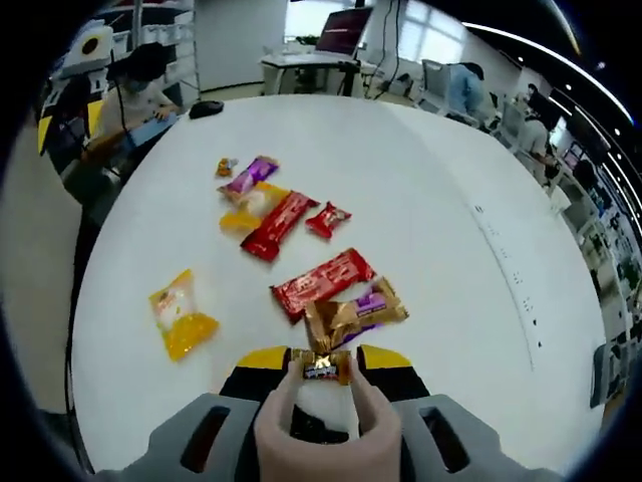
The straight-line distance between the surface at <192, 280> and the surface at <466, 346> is 26.5cm.
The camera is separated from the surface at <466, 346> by 15.4cm.
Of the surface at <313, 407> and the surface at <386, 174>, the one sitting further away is the surface at <386, 174>.
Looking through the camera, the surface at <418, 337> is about 15.9cm away.
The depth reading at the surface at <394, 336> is 15.9cm.
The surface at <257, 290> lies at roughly 17.1cm from the camera.
